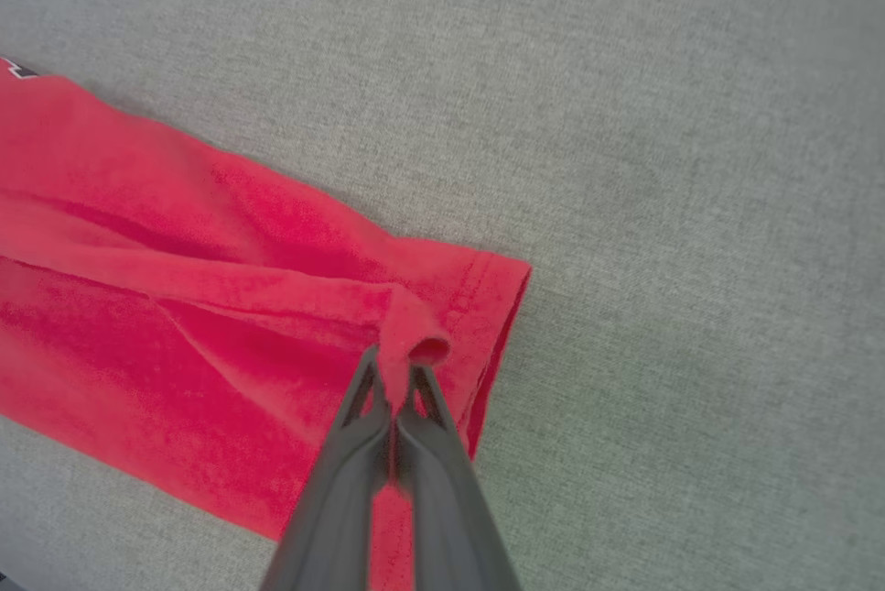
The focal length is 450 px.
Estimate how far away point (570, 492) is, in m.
0.156
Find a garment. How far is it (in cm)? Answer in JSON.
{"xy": [121, 282], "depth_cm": 16.8}
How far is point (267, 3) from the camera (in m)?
0.200
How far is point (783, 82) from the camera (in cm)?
16.5
